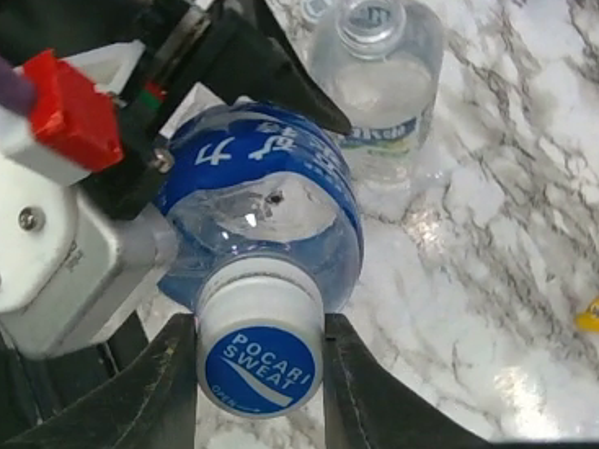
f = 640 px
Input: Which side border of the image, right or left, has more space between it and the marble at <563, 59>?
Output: left
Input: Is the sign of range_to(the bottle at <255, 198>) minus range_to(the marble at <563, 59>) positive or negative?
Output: negative
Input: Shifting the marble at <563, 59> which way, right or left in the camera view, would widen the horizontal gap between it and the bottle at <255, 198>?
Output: right
